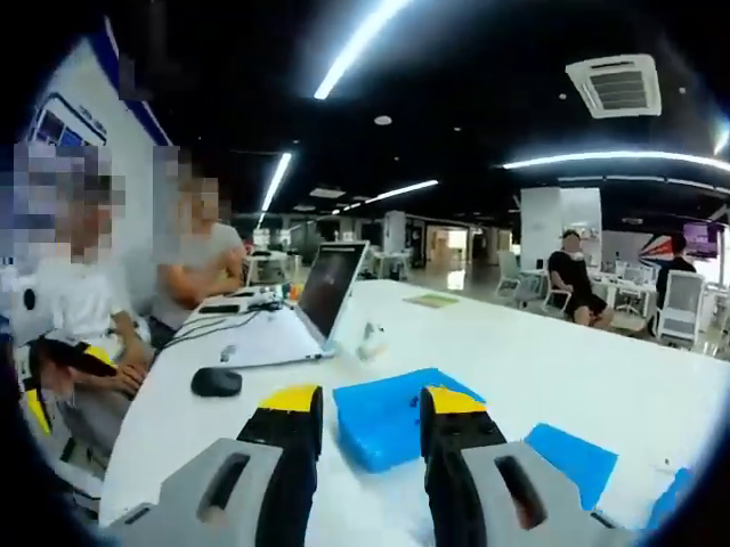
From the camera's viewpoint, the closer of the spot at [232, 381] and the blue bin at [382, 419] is the blue bin at [382, 419].
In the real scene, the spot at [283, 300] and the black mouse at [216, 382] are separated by 66.5 centimetres, point to point.
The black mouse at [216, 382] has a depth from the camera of 30.5 centimetres.
